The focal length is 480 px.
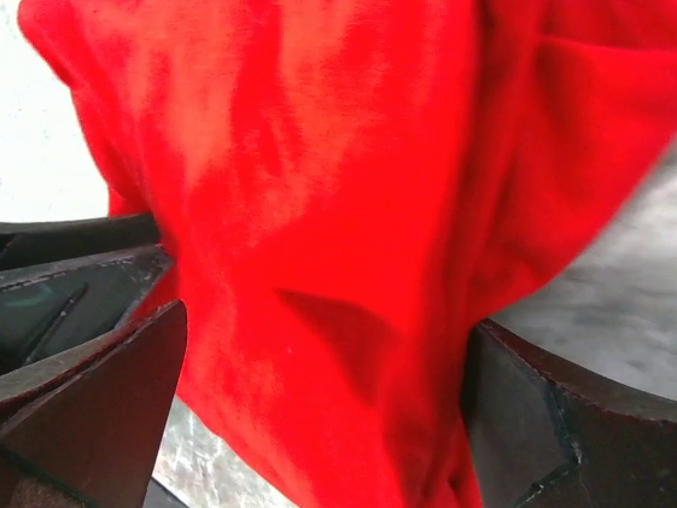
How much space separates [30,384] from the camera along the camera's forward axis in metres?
0.08

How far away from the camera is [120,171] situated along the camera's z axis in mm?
232

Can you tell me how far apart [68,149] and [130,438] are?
0.852ft

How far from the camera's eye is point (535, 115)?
10.7 cm

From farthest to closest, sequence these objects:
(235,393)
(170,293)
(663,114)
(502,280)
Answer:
(170,293), (235,393), (502,280), (663,114)

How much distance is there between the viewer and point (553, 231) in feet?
0.38

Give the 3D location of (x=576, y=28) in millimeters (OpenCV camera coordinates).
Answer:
(50, -48, 100)

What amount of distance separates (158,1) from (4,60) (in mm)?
266

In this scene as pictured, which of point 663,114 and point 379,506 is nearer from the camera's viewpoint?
point 663,114

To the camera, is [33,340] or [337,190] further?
[33,340]

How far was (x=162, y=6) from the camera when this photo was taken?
0.480 feet

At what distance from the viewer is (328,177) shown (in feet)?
0.39

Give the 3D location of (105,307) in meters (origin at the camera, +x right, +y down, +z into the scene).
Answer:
(-0.101, 0.023, 0.204)

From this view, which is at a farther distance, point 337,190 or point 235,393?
point 235,393

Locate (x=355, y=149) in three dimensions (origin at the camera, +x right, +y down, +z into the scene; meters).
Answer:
(0.004, -0.025, 0.112)

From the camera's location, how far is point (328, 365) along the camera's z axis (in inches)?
5.51

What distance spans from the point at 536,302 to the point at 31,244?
0.22 meters

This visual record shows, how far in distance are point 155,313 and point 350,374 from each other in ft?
0.19

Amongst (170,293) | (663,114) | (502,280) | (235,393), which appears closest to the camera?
(663,114)

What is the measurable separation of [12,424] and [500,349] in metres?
0.09

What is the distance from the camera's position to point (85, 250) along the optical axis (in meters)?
0.23

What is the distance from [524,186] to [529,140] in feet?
0.04

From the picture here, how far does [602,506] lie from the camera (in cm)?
6.6
